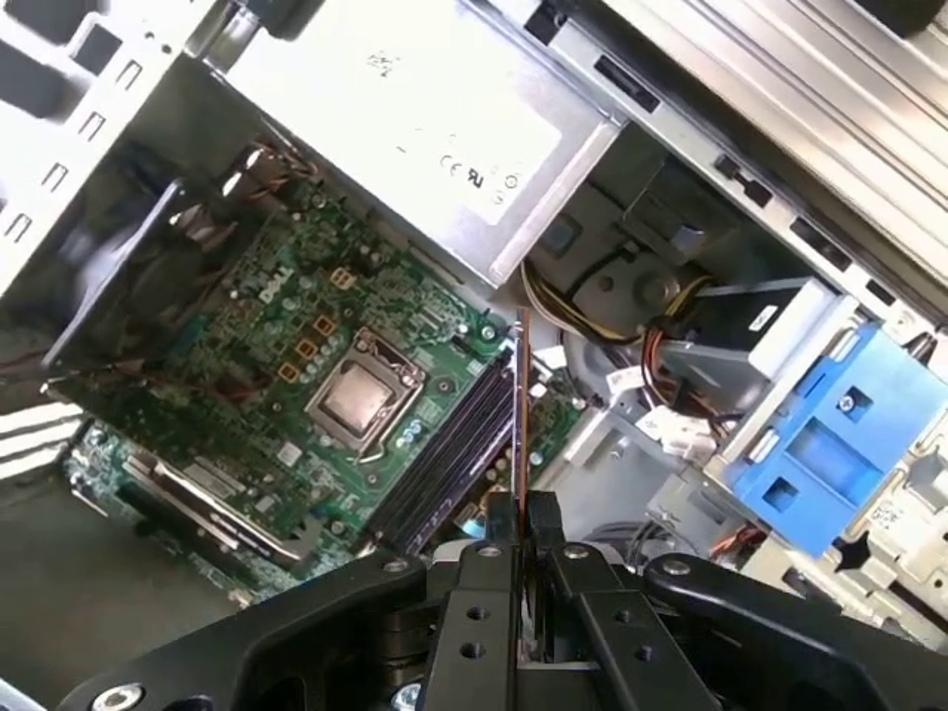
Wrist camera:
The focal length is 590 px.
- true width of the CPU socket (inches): 1.9
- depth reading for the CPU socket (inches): 14.3
